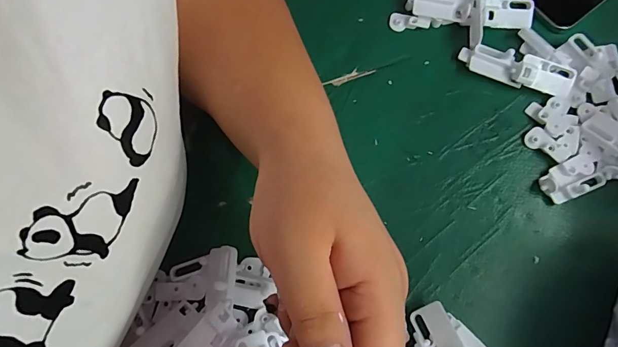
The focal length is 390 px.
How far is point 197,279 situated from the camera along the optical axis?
286 millimetres

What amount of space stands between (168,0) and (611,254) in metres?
0.36

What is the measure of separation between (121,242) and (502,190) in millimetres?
272

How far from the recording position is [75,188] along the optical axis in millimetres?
171

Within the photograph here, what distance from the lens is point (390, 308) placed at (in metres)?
0.16

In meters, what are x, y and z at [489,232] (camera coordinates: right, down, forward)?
(0.139, 0.045, 0.302)

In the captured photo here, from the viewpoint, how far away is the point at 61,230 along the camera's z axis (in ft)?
0.56

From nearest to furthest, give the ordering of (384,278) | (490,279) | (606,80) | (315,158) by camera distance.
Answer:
(384,278) → (315,158) → (490,279) → (606,80)

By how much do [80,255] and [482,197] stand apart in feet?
0.90

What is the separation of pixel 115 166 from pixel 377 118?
0.694ft

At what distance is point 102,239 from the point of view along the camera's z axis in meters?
0.18

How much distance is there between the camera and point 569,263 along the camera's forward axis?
12.01 inches

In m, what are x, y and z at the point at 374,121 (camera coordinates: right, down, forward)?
(0.054, -0.043, 0.327)

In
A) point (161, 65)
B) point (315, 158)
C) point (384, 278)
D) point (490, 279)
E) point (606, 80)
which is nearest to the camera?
point (384, 278)

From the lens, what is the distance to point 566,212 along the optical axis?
30.7 cm

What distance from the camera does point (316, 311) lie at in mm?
150

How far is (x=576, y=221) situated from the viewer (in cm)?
30.8

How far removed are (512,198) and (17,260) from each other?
318mm

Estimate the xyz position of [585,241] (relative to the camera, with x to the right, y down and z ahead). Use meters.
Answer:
(0.217, 0.053, 0.308)

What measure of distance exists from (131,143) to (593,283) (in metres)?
0.34

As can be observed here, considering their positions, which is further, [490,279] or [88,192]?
[490,279]

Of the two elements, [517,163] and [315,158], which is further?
[517,163]

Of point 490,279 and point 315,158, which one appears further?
point 490,279
